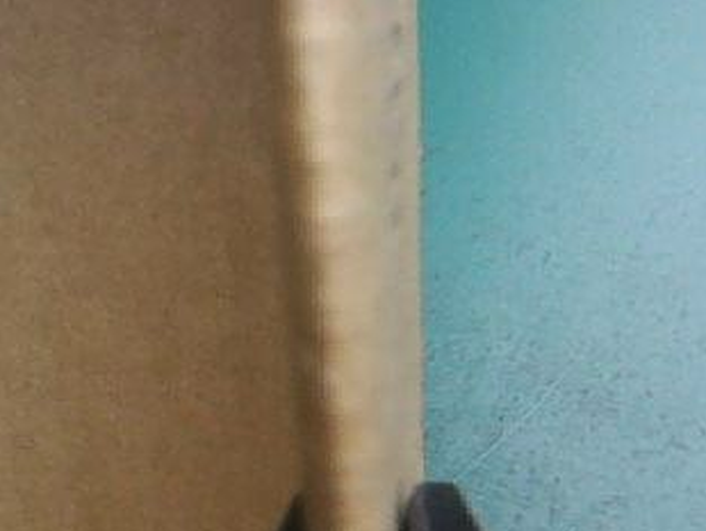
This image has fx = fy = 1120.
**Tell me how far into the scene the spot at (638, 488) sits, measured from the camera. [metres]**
0.418

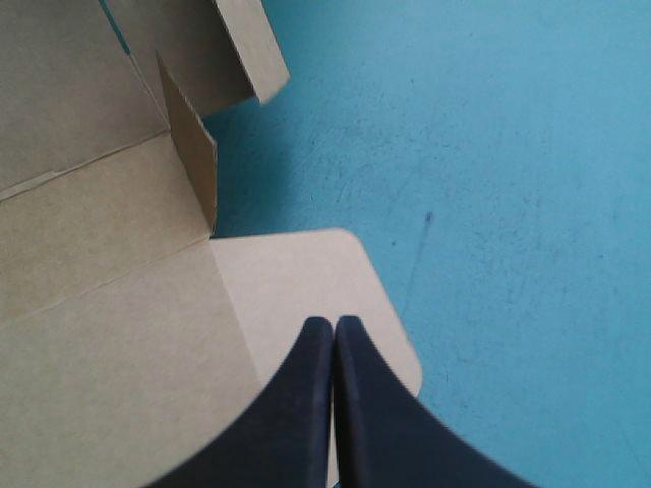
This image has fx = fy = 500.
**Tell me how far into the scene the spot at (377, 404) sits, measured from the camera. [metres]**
0.081

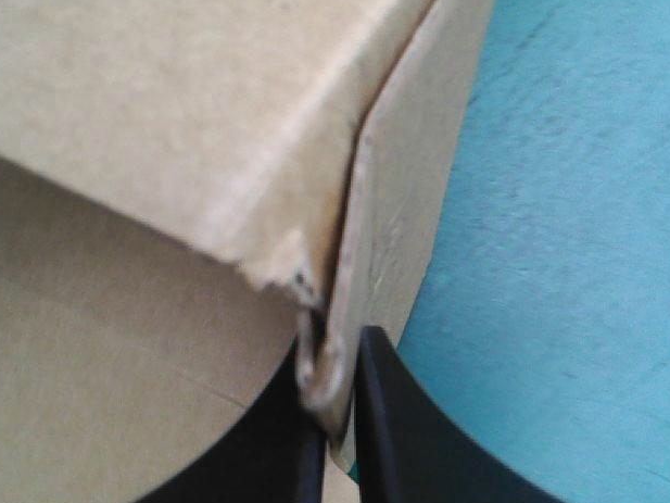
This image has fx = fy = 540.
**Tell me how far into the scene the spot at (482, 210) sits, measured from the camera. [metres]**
0.257

